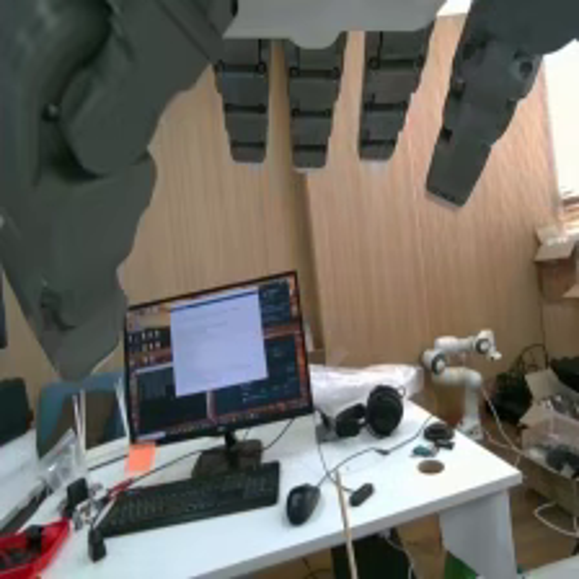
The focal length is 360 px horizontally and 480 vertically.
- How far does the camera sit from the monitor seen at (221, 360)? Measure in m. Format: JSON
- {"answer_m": 1.031}
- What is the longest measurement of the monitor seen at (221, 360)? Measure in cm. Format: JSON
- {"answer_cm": 51.8}
